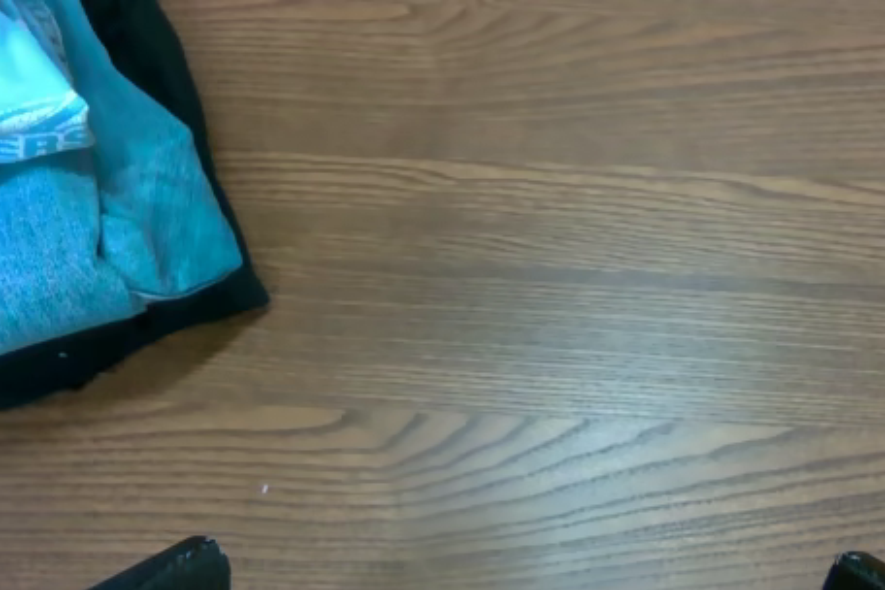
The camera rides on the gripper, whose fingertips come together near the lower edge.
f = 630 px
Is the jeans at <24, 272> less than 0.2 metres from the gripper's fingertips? no
